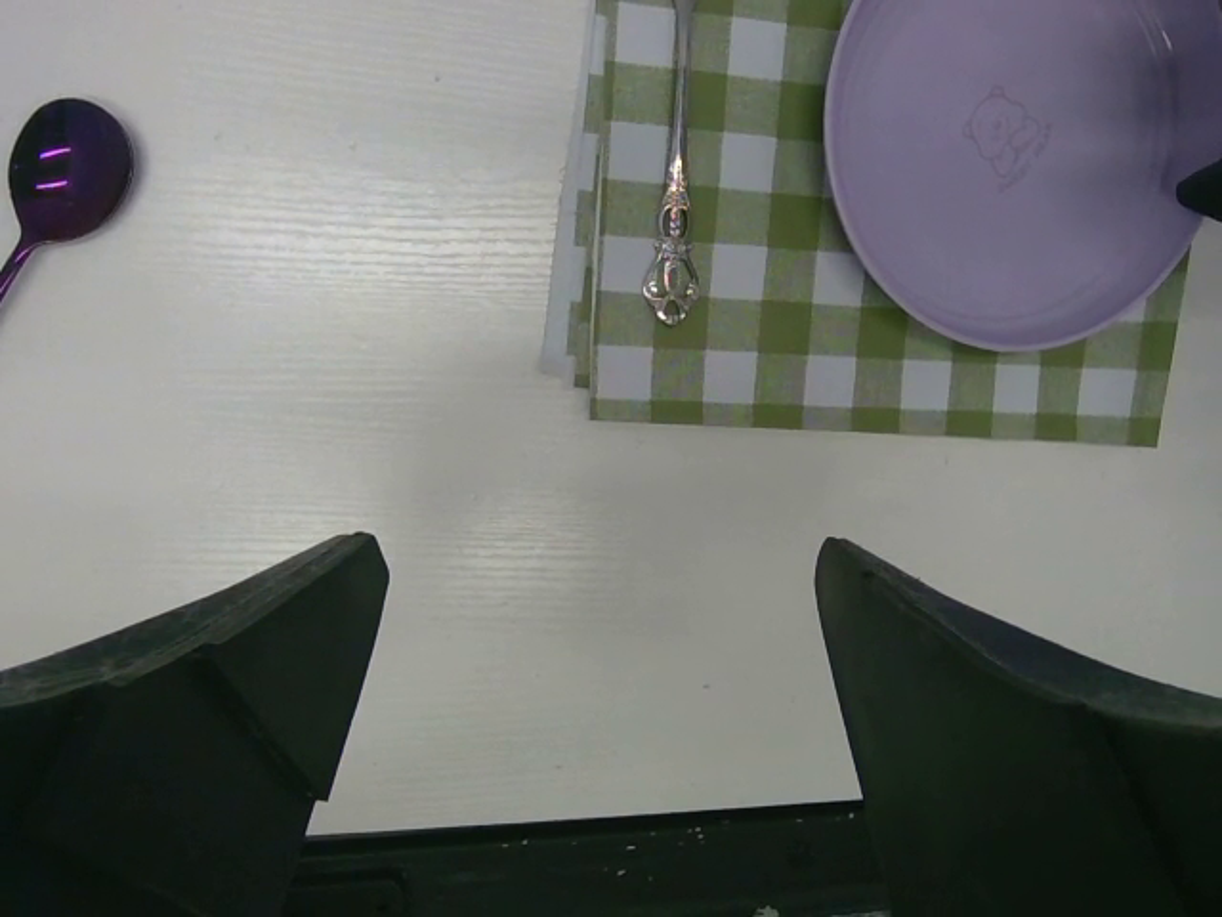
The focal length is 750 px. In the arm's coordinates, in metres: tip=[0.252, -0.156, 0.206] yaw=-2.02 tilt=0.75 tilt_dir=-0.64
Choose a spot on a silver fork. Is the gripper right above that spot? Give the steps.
Silver fork: pixel (673, 281)
Spot straight below the gripper: (538, 434)
Gap right in the image: about 0.061 m
Gap up in the image: about 0.069 m
Image right, in the arm's axes = (cos(yaw), sin(yaw)) = (cos(-2.02), sin(-2.02)) = (-0.434, -0.901)
Image up, in the arm's axes = (-sin(yaw), cos(yaw)) = (0.901, -0.434)
Move = gap right * image right + gap up * image up = 0.061 * (-0.434, -0.901) + 0.069 * (0.901, -0.434) = (0.036, -0.085) m
Goal = tip + move = (0.252, -0.156) + (0.036, -0.085) = (0.288, -0.241) m
Length of the move = sqrt(0.036^2 + (-0.085)^2) = 0.092 m
Lined up (within 0.02 m)? 0.092 >= 0.02, so no
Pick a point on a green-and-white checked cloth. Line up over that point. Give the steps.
Green-and-white checked cloth: pixel (795, 342)
Spot straight below the gripper: (538, 434)
Gap right in the image: about 0.120 m
Gap up in the image: about 0.043 m
Image right, in the arm's axes = (cos(yaw), sin(yaw)) = (cos(-2.02), sin(-2.02)) = (-0.434, -0.901)
Image up, in the arm's axes = (-sin(yaw), cos(yaw)) = (0.901, -0.434)
Move = gap right * image right + gap up * image up = 0.120 * (-0.434, -0.901) + 0.043 * (0.901, -0.434) = (-0.013, -0.127) m
Goal = tip + move = (0.252, -0.156) + (-0.013, -0.127) = (0.239, -0.283) m
Length of the move = sqrt((-0.013)^2 + (-0.127)^2) = 0.128 m
Already lined up (within 0.02 m)? 0.128 >= 0.02, so no
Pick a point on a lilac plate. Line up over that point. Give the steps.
Lilac plate: pixel (1012, 142)
Spot straight below the gripper: (538, 434)
Gap right in the image: about 0.223 m
Gap up in the image: about 0.136 m
Image right, in the arm's axes = (cos(yaw), sin(yaw)) = (cos(-2.02), sin(-2.02)) = (-0.434, -0.901)
Image up, in the arm's axes = (-sin(yaw), cos(yaw)) = (0.901, -0.434)
Move = gap right * image right + gap up * image up = 0.223 * (-0.434, -0.901) + 0.136 * (0.901, -0.434) = (0.026, -0.260) m
Goal = tip + move = (0.252, -0.156) + (0.026, -0.260) = (0.278, -0.416) m
Length of the move = sqrt(0.026^2 + (-0.260)^2) = 0.261 m
Already lined up (within 0.02 m)? 0.261 >= 0.02, so no
